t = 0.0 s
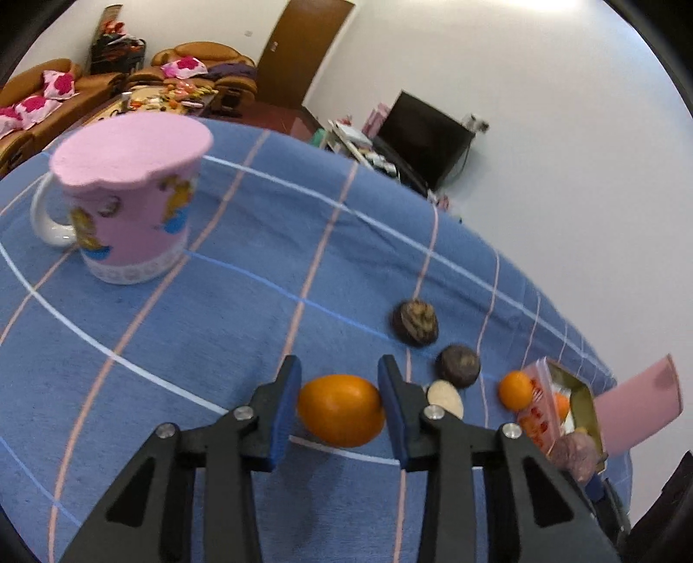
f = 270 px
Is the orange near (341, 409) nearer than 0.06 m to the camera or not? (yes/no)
No.
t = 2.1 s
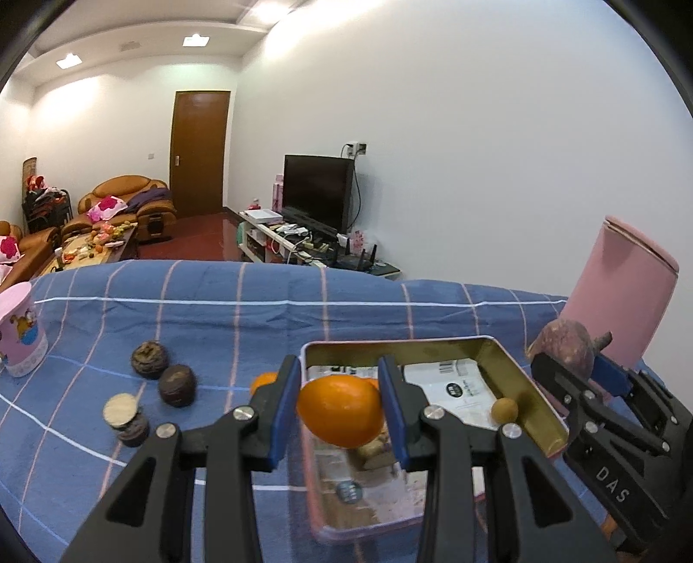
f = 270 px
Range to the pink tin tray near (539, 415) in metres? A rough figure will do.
0.16
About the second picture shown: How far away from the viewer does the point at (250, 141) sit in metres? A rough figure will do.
2.77
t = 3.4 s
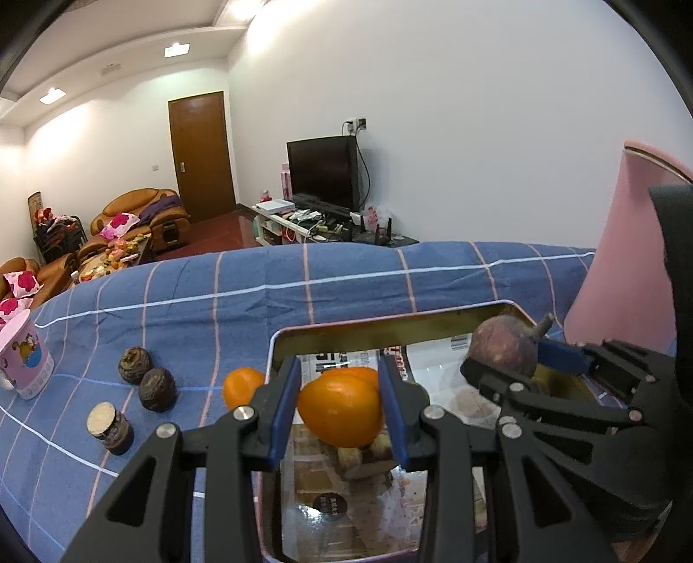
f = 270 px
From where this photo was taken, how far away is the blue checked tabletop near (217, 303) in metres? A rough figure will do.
0.23
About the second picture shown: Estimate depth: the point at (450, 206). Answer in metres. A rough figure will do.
1.10
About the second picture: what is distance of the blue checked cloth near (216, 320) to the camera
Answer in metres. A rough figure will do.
0.25
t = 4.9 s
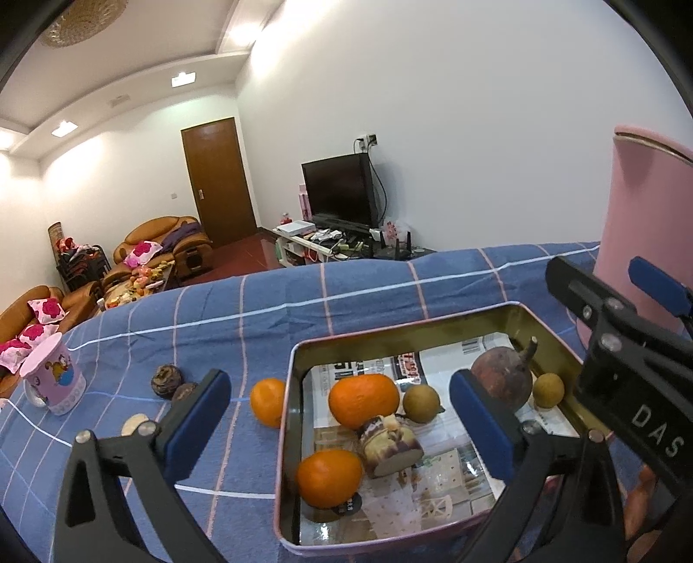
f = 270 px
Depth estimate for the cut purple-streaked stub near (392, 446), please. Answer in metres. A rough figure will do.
0.13
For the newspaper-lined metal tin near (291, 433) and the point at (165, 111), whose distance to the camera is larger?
point at (165, 111)
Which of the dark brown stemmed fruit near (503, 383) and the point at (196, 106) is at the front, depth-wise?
dark brown stemmed fruit near (503, 383)
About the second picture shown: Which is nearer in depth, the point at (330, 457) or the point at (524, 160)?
point at (330, 457)
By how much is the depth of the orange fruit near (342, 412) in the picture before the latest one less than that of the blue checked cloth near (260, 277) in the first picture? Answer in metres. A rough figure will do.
0.07
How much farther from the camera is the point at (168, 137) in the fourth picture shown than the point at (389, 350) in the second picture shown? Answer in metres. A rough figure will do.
2.67
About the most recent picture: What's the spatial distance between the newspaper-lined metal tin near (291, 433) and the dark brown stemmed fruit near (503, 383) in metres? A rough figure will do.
0.13
